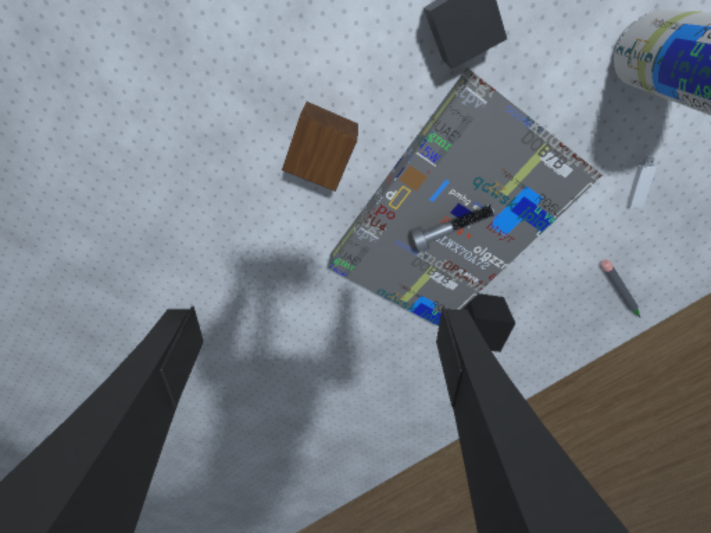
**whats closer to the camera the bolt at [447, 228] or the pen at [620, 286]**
The bolt.

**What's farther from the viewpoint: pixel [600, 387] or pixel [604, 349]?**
Pixel [600, 387].

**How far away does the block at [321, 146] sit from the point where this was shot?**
320 millimeters.

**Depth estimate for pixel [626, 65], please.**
306 millimeters.

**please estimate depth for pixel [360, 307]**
475 millimeters.

